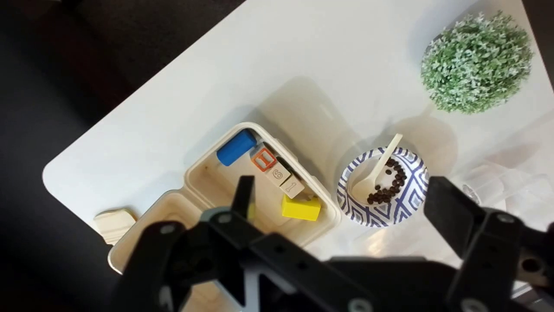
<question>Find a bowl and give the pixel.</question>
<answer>(411,195)</answer>
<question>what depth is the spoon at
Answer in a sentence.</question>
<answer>In camera coordinates, the spoon has a depth of 50.4 cm.</answer>
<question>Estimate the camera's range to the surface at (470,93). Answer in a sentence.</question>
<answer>Seen from the camera, the surface at (470,93) lies at a depth of 38.9 cm.</answer>
